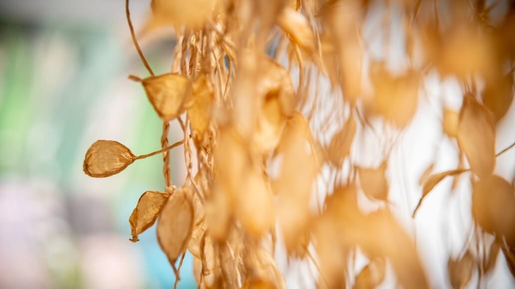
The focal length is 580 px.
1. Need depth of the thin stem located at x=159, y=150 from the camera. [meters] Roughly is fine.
0.28
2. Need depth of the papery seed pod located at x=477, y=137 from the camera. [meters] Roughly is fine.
0.25
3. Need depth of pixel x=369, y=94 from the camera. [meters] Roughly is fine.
0.28
